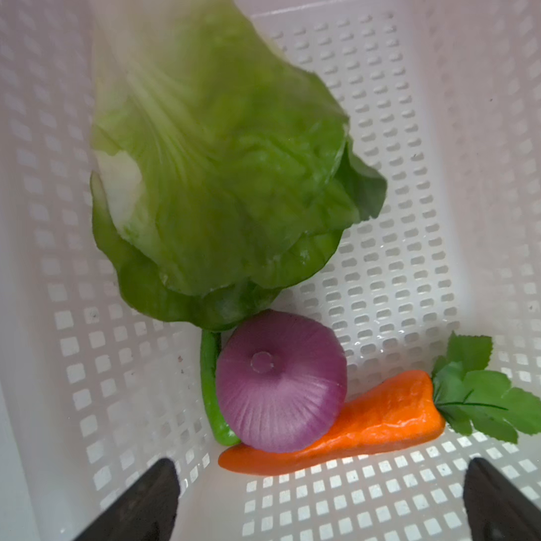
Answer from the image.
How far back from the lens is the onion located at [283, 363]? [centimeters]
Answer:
Roughly 17.3 centimeters
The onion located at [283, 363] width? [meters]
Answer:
Roughly 0.071 meters
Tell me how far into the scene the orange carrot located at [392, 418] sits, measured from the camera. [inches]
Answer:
Roughly 7.8 inches
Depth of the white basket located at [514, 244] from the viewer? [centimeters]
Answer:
Roughly 19.8 centimeters
